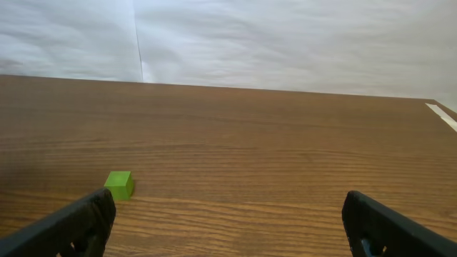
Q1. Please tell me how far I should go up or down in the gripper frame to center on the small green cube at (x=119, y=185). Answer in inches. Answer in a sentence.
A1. The up/down move of the end effector in its own frame that lines it up with the small green cube at (x=119, y=185) is 4.8 in down.

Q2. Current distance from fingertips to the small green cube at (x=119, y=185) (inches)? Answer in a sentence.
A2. The small green cube at (x=119, y=185) is located 9.2 in from the end effector's fingertips.

